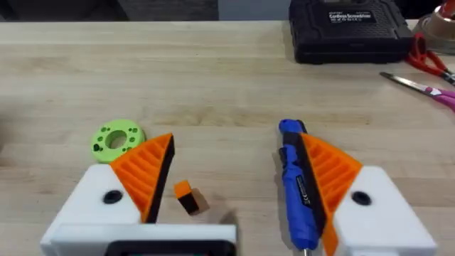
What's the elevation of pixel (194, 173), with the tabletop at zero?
around 0.0 inches
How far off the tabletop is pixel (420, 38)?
around 1.0 inches
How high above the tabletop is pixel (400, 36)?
around 2.3 inches
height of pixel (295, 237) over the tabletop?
around 1.3 inches
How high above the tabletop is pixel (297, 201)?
around 1.7 inches
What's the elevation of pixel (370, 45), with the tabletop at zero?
around 1.9 inches
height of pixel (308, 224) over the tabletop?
around 1.7 inches
